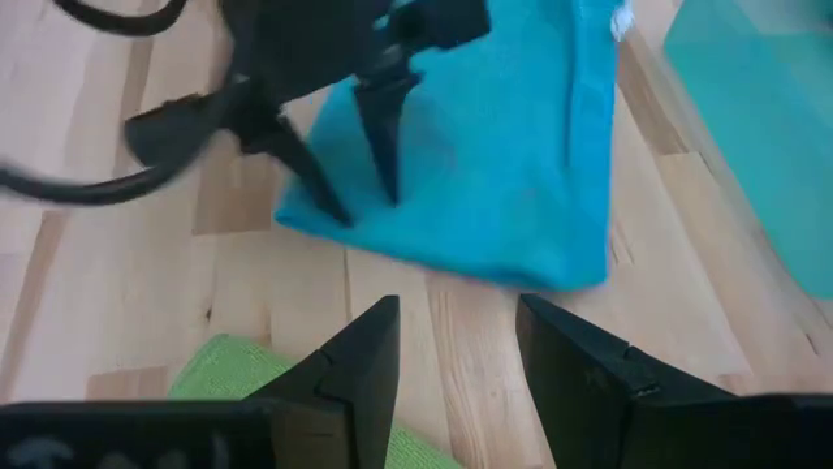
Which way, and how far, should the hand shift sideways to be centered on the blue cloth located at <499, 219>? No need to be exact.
right: 0.04 m
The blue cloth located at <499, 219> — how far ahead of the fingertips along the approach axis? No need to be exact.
~0.16 m
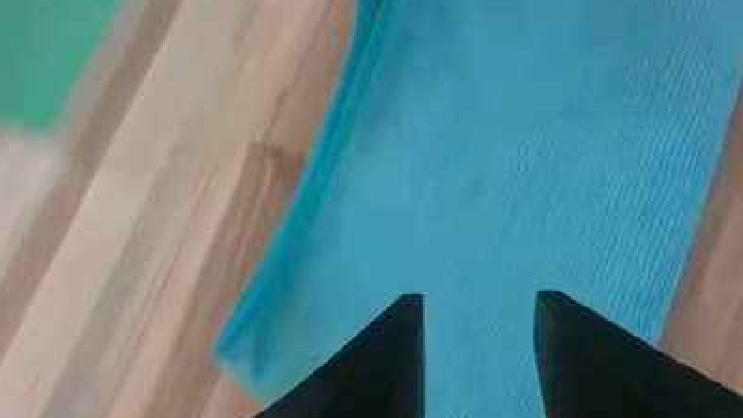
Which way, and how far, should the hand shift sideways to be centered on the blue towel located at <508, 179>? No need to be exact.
right: 0.02 m
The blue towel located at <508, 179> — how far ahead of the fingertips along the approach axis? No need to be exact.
~0.12 m
